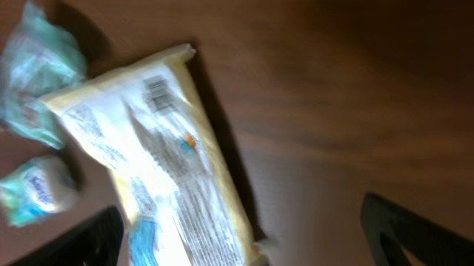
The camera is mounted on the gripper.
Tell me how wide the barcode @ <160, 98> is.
Probably around 16 millimetres.

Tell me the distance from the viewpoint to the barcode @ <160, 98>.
Its depth is about 187 millimetres.

